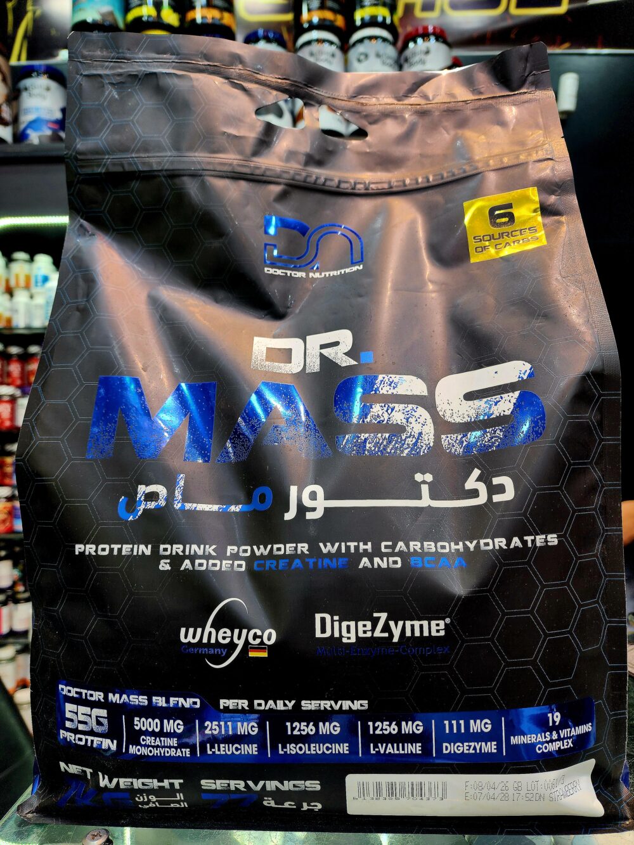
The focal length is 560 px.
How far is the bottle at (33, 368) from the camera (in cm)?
185.8
